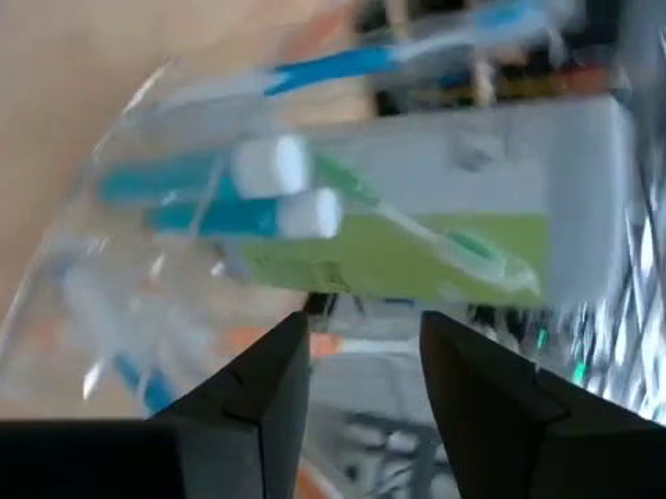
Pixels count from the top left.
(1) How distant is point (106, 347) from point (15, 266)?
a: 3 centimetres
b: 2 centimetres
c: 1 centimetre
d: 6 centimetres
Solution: d
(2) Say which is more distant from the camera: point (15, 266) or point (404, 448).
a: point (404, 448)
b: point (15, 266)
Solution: a
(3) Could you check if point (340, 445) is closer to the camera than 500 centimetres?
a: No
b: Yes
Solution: b
